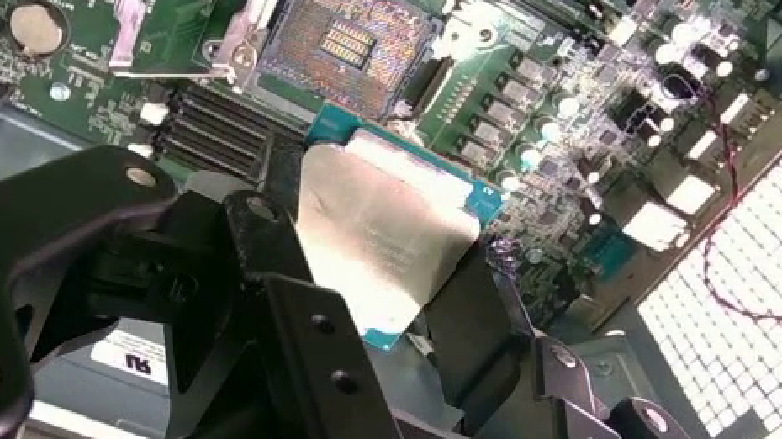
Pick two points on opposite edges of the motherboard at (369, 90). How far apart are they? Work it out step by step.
Physical size ≈ 31.1 cm
Edges: (10, 90), (757, 90)
Size in the image = 757 − 10 = 747 px
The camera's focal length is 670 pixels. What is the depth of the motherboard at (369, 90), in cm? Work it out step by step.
Depth = focal length × physical size / size in the image = 670 × 31.1 / 747 = 27.9 cm
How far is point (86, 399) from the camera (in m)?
0.185
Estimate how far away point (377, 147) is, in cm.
14.0
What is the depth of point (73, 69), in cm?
27.6
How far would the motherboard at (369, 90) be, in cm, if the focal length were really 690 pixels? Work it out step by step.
Depth = focal length × physical size / size in the image = 690 × 31.1 / 747 = 28.7 cm
